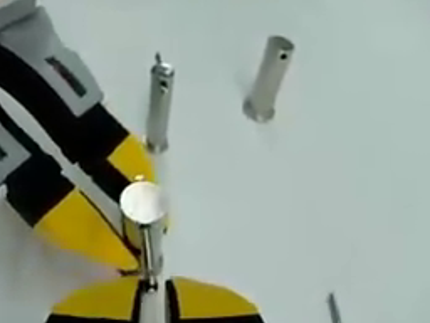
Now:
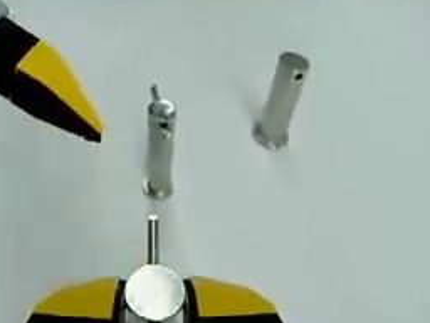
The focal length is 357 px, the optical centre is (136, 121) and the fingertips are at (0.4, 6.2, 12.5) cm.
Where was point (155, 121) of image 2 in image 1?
[156, 81]
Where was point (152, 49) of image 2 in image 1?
[160, 29]
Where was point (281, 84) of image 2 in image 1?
[268, 64]
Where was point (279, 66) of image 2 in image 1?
[268, 47]
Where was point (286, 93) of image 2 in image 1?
[272, 71]
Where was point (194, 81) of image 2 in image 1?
[195, 58]
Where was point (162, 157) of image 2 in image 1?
[160, 114]
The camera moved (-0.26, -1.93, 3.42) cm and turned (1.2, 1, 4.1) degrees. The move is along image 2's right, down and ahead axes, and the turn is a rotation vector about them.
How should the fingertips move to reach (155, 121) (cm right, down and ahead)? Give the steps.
In image 1: (156, 81)
Lens distortion: small
Without the rotation = (156, 81) rotated by (-1.2, -1, -4.1) degrees = (147, 87)
Shift in y = 87 − 121 = -34 px
Pixels from centre = 87 − 121 = -34 px
Depth = (focal length × move down − pixels from centre × move ahead) ÷ shift = (357 × (-1.93) − (-34) × 3.42) ÷ (-34) = (-689.01 − (-116.28)) ÷ (-34) = -572.73 ÷ (-34) = 16.8 cm
Right of the camera = (x − centre x) × depth ÷ focal length = (155 − 136) × 16.8 ÷ 357 = 0.9 cm
Down from the camera = (y − centre y) × depth ÷ focal length = (121 − 121) × 16.8 ÷ 357 = 0.0 cm
Offset = (right, down, depth) − fingertips = (0.9, 0.0, 16.8) − (0.4, 6.2, 12.5) = (0.5, -6.2, 4.3) cm
If I closed now, would that point be between the fingertips? no
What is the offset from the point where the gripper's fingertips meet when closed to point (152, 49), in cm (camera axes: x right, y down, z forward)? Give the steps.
In image 1: (160, 29)
Lens distortion: too large to triangulate
Estimated depth ≈ 31.6 cm
Right of the camera = (x − centre x) × depth ÷ focal length = (152 − 136) × 31.6 ÷ 357 = 1.4 cm
Down from the camera = (y − centre y) × depth ÷ focal length = (49 − 121) × 31.6 ÷ 357 = -6.4 cm
Offset = (right, down, depth) − fingertips = (1.4, -6.4, 31.6) − (0.4, 6.2, 12.5) = (1.0, -12.6, 19.1) cm
If I closed now, would that point be between the fingertips? no
